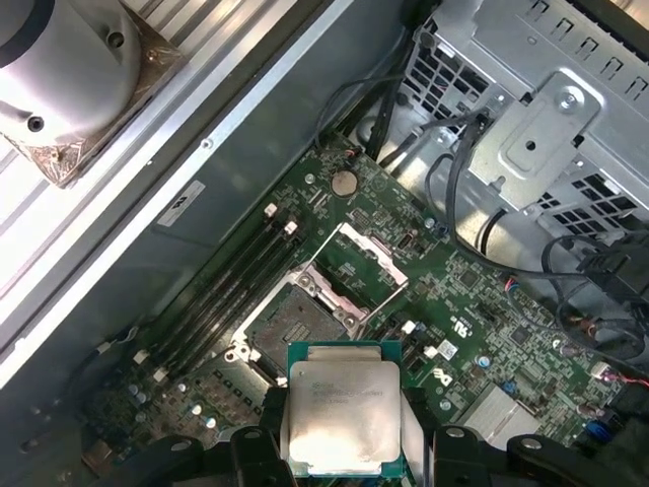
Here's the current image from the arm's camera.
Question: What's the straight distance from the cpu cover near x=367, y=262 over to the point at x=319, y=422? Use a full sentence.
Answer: The cpu cover near x=367, y=262 and the point at x=319, y=422 sit about 6.9 inches from each other.

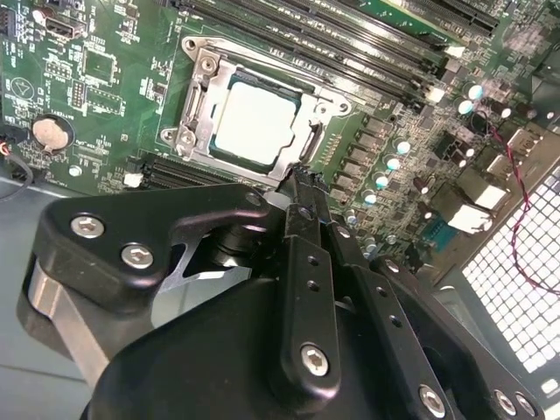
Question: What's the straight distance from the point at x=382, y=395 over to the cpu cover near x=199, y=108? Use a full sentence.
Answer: The point at x=382, y=395 and the cpu cover near x=199, y=108 sit about 6.9 inches from each other.

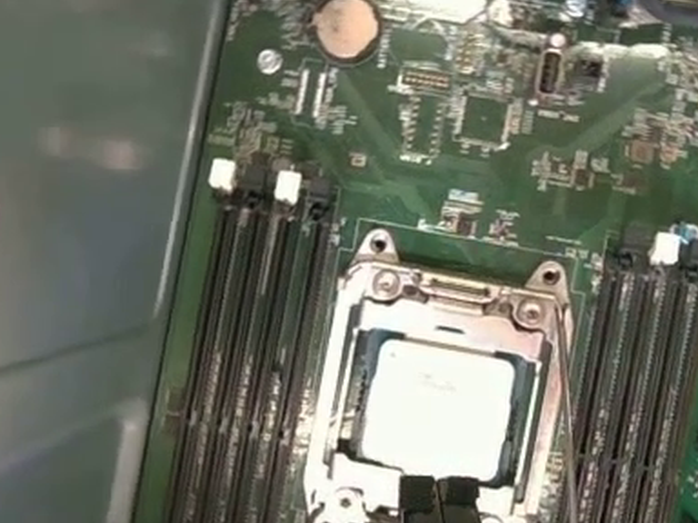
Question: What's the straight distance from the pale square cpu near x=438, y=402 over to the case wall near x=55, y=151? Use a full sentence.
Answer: The pale square cpu near x=438, y=402 and the case wall near x=55, y=151 sit about 5.2 inches from each other.

